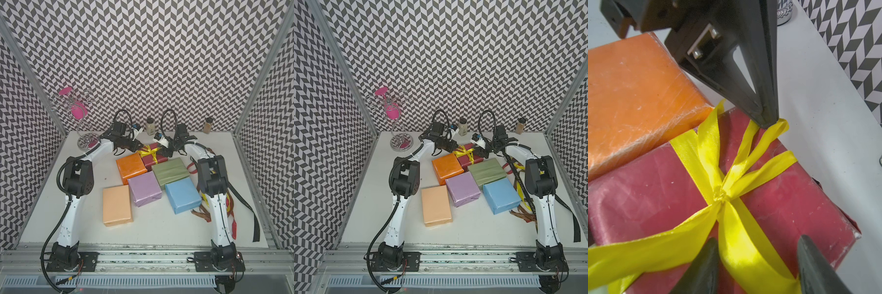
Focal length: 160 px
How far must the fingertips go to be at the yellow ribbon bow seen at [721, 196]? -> 1.1 inches.
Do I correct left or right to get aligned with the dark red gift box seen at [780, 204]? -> Right.
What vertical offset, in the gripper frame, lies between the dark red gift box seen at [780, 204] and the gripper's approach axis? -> 0.3 inches up.
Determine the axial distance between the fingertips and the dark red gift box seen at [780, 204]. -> 0.9 inches.
